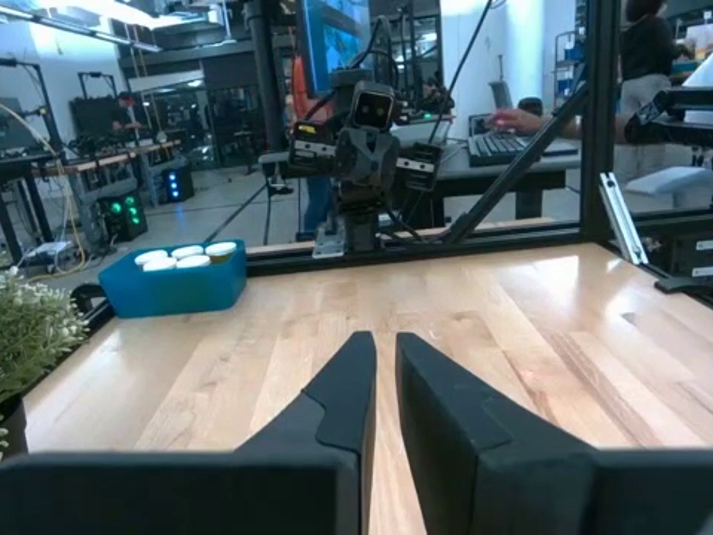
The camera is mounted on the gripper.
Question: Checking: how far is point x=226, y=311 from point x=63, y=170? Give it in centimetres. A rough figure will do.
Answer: 385

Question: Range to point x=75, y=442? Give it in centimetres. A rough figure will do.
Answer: 40

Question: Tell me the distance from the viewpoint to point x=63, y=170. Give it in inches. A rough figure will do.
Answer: 147

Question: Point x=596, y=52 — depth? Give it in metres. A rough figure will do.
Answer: 0.66

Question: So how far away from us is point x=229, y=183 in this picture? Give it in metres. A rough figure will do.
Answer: 4.48

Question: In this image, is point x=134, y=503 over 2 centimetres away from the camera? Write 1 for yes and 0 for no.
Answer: 1

